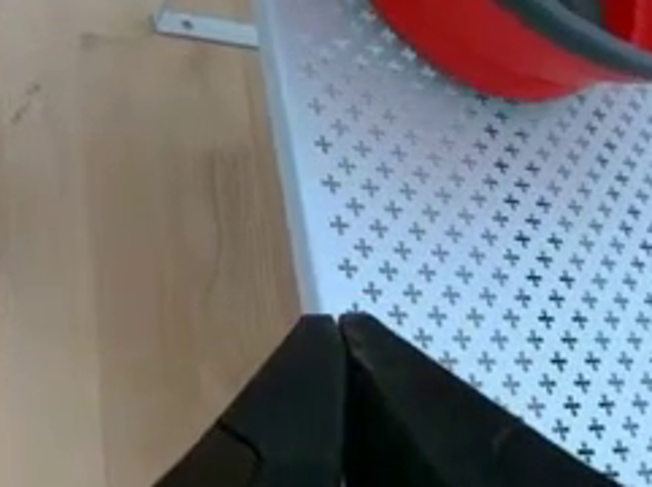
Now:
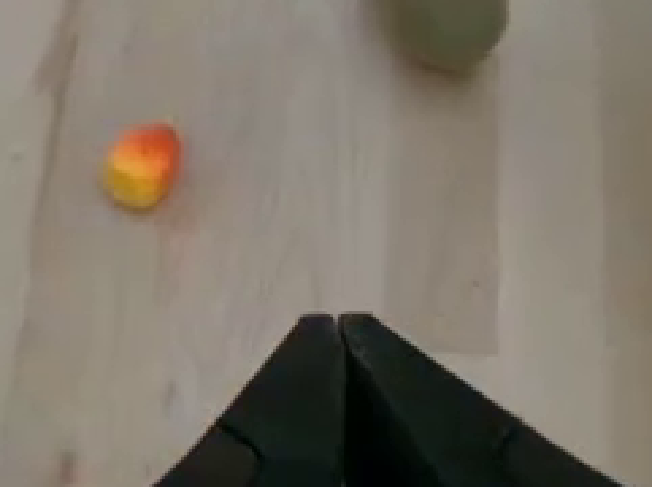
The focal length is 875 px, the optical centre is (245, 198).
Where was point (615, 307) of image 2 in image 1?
[111, 452]
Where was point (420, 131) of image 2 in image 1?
out of view
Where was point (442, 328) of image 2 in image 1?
out of view
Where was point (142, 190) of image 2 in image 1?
out of view
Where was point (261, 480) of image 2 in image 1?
on the gripper
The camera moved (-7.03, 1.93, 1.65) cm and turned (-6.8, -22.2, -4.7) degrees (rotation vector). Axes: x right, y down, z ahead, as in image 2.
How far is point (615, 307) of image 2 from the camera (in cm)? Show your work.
Match in image 1: (111, 452)
Lens distortion: small
With the camera's turn undone = (111, 452) rotated by (6.8, 22.2, 4.7) degrees = (438, 346)
Parallax in x = 438 - 615 = -177 px
Pixels from centre = 438 - 245 = 193 px
Depth = (focal length * move right - pixels from centre * move ahead) / parallax = (875 * (-7.03) - 193 * 1.65) / (-177) = (-6151.25 - 318.45) / (-177) = -6469.7 / (-177) = 36.6 cm
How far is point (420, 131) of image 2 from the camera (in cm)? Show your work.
Match in image 1: out of view, so can't triangulate
Depth ≈ 37.8 cm
